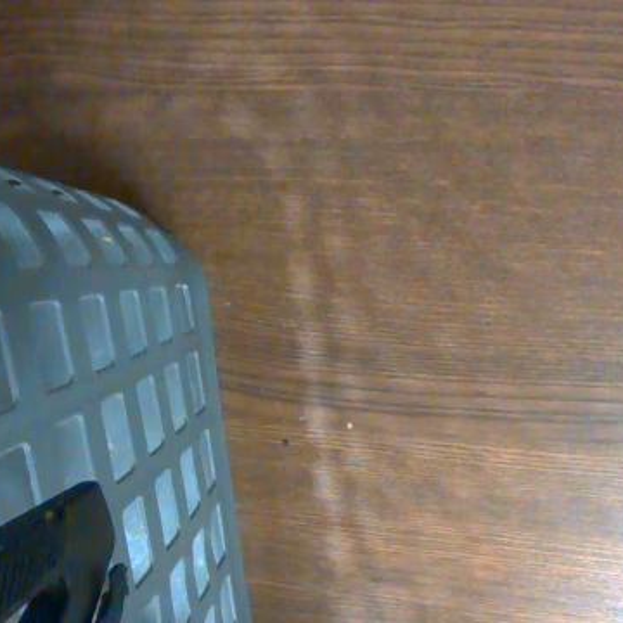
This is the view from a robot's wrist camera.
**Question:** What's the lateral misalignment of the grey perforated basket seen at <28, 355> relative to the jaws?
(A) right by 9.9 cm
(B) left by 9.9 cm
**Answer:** (B)

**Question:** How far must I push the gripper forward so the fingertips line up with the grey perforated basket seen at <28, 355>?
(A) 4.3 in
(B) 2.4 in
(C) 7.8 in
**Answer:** (B)

